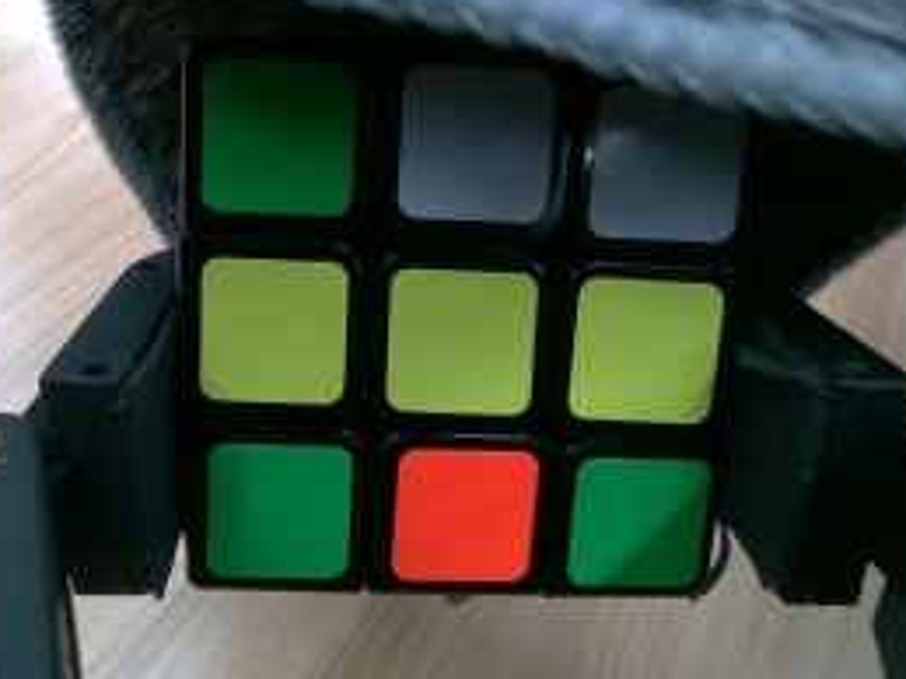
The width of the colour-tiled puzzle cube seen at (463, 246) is 6 cm.
